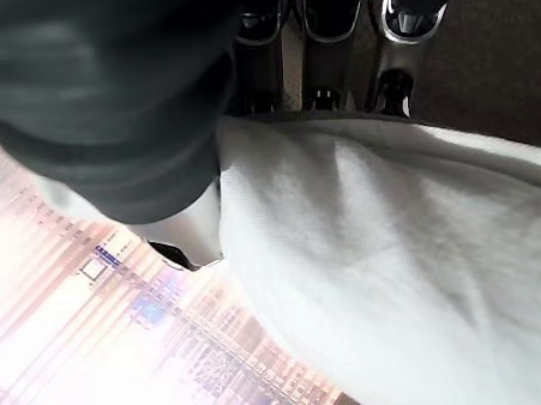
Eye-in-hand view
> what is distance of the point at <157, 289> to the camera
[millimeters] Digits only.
882
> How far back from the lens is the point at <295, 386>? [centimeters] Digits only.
91.3
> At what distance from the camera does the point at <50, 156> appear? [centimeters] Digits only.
6.6
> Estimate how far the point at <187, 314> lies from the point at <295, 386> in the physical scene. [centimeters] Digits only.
31.6
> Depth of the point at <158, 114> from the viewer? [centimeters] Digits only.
6.3
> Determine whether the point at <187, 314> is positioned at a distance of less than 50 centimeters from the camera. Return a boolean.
False
